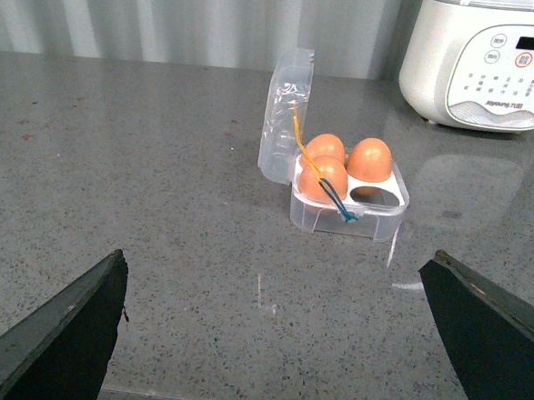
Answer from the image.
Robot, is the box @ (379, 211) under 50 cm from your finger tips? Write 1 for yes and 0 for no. 1
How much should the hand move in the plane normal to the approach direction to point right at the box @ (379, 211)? right: 10.4 cm, then down: 9.6 cm
